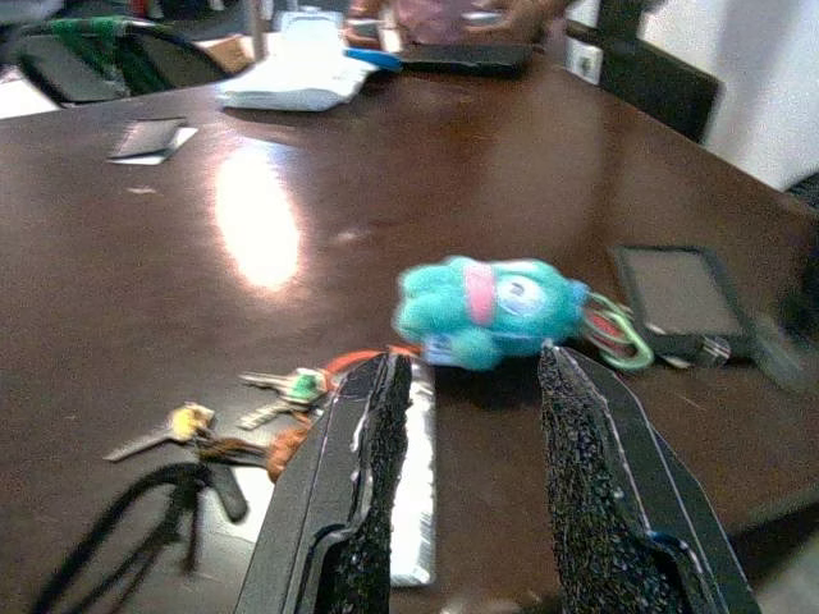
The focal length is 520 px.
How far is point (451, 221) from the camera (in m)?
0.40
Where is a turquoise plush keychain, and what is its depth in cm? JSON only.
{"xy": [474, 312], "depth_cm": 26.3}
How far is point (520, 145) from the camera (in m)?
0.48
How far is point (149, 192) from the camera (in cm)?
45.2
